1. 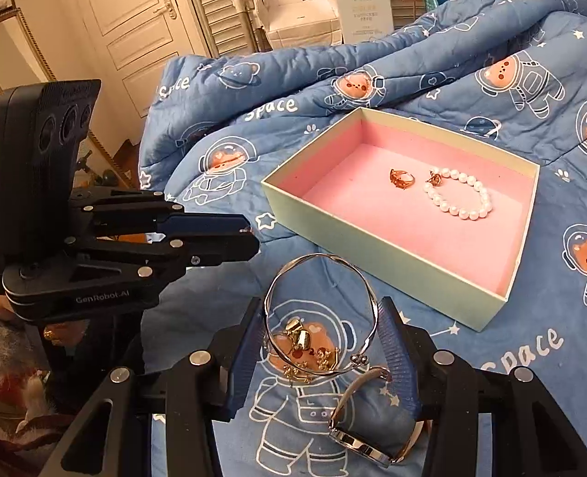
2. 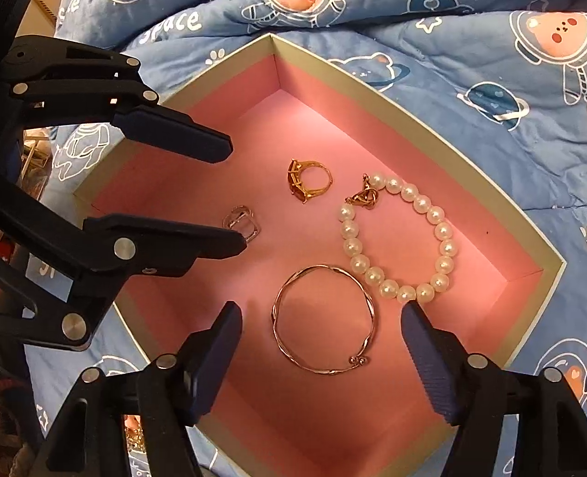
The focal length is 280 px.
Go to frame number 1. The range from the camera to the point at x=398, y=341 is 8.7 cm.
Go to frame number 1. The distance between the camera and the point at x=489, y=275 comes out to 17.8 cm.
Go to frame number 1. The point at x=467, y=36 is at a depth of 23.5 cm.
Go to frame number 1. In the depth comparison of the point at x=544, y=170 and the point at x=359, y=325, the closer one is the point at x=359, y=325.
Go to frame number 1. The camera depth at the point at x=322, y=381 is 16.7 cm.
